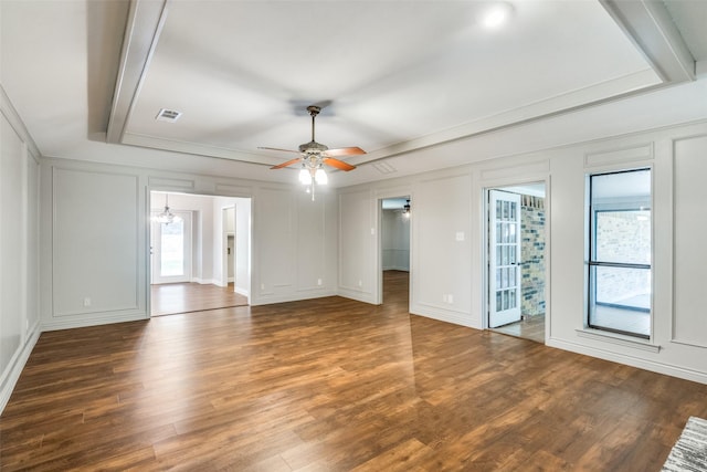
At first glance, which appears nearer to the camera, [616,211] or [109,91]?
[109,91]

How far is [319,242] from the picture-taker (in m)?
7.71

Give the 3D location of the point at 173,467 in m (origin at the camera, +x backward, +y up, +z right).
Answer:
(-2.08, -1.37, -1.06)

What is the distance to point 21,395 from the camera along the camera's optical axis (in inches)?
118

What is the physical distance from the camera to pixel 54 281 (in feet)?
16.4

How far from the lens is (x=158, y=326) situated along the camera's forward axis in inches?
206

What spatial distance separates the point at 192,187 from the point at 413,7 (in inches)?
202

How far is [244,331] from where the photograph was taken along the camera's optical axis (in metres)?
5.02

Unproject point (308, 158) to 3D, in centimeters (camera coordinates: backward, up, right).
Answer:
(-383, 84, -49)

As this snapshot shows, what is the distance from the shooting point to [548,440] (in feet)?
7.77

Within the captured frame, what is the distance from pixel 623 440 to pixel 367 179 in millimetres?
5348

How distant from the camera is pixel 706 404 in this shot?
2.87 m

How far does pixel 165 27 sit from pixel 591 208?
14.8 feet

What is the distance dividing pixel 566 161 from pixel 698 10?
7.35 feet

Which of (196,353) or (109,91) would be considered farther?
(196,353)

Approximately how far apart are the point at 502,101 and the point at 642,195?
1.88 m

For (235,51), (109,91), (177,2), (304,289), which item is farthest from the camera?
(304,289)

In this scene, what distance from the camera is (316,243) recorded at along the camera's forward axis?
766cm

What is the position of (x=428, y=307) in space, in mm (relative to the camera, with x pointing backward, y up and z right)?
(-5910, -1208, 1255)

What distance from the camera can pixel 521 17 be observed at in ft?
6.95

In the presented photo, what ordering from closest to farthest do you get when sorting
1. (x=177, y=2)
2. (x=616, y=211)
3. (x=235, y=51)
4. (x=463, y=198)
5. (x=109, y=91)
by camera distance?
(x=177, y=2), (x=235, y=51), (x=109, y=91), (x=616, y=211), (x=463, y=198)

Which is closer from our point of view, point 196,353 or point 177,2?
point 177,2

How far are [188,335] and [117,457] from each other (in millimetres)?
2711
